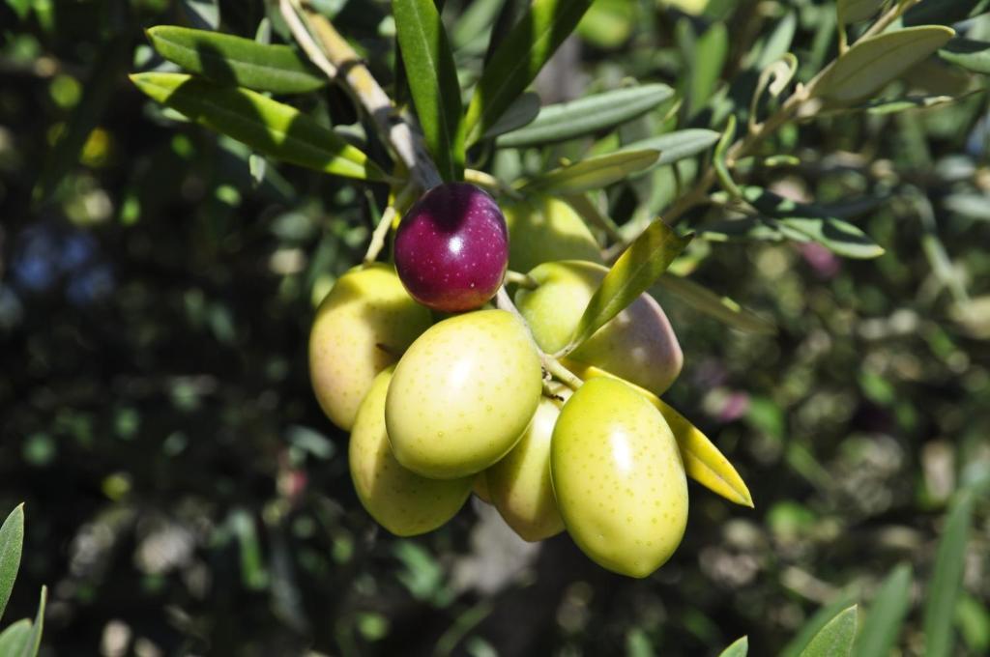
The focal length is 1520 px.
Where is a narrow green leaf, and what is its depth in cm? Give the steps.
Position in the image: (259, 123)
Opposite edges: (132, 75), (384, 174)
Apparent size = √((384 - 132)² + (174 - 75)²) = 271 px
Real size ≈ 4.2 cm
Depth = focal length · real size / apparent size = 1520 · 4.2 / 271 = 23.6 cm
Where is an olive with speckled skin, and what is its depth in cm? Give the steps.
Position in the image: (618, 479)
Opposite edges: (594, 380), (644, 576)
Apparent size = √((644 - 594)² + (576 - 380)²) = 202 px
Real size ≈ 2.7 cm
Depth = focal length · real size / apparent size = 1520 · 2.7 / 202 = 20.3 cm
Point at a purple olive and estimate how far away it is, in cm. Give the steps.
Position in the image: (452, 248)
Opposite edges: (444, 311), (461, 183)
Apparent size = √((461 - 444)² + (311 - 183)²) = 129 px
Real size ≈ 1.8 cm
Depth = focal length · real size / apparent size = 1520 · 1.8 / 129 = 21.2 cm
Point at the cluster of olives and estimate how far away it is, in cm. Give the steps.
Position in the image: (500, 385)
Opposite edges: (361, 266), (678, 539)
Apparent size = √((678 - 361)² + (539 - 266)²) = 418 px
Real size ≈ 5.8 cm
Depth = focal length · real size / apparent size = 1520 · 5.8 / 418 = 21.1 cm
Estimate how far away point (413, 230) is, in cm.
21.3
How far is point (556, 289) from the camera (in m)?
0.223
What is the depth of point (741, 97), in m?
0.297
